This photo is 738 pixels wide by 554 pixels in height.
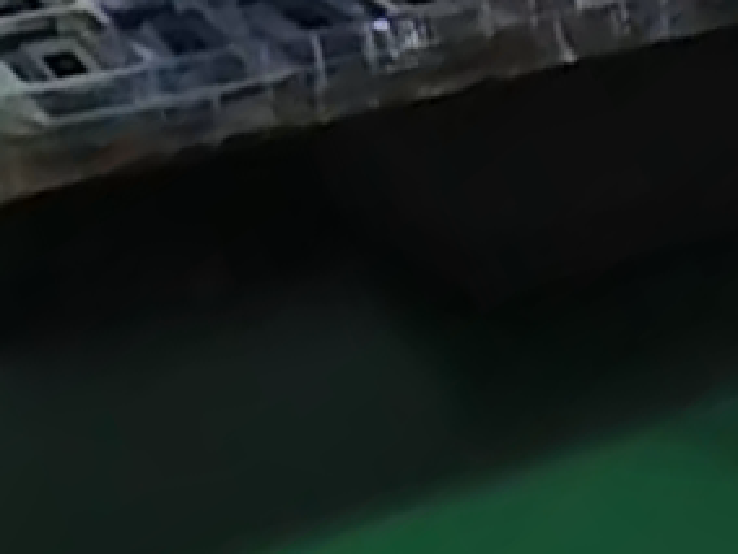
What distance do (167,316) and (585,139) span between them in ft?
0.795

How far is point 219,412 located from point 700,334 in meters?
0.252

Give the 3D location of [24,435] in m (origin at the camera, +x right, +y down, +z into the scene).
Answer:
(-0.169, 0.078, 0.806)

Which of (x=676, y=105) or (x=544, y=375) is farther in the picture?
(x=544, y=375)

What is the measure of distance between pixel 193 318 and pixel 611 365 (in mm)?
215

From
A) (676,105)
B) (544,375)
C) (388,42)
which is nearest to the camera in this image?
(676,105)

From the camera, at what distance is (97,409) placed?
78.9 centimetres

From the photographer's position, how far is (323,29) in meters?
0.742

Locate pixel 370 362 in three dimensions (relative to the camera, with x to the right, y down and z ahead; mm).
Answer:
(1, 38, 713)

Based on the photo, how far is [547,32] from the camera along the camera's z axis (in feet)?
2.487

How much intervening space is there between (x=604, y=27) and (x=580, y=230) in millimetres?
192

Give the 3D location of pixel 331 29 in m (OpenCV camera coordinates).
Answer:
(-0.017, -0.112, 0.733)

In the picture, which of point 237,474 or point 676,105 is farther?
point 237,474

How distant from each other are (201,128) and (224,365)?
0.384 feet

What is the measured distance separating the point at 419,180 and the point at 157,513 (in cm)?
22.3

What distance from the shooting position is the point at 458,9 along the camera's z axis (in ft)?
2.451

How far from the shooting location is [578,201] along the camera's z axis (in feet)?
2.057

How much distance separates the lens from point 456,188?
663mm

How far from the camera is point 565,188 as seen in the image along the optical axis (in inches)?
24.77

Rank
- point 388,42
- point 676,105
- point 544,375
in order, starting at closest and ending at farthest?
point 676,105, point 544,375, point 388,42

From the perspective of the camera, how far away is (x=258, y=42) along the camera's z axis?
72.8cm

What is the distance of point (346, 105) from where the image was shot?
2.369ft

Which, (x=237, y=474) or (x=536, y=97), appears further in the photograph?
(x=237, y=474)
